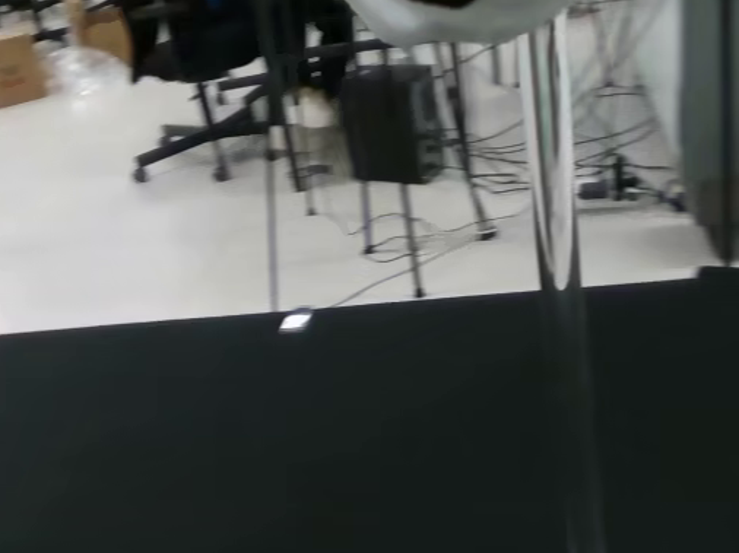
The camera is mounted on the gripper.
the point at (x=615, y=304) depth (from camera) (m): 0.77
the point at (x=711, y=80)/the point at (x=270, y=113) farther from lens: point at (x=270, y=113)
which nearer the point at (x=675, y=98) or the point at (x=120, y=63): point at (x=675, y=98)
the point at (x=196, y=133) camera distance (m): 3.48
est. distance the point at (x=270, y=113) to the point at (x=196, y=133) (m): 0.63
range to the point at (x=92, y=261) (m): 2.86
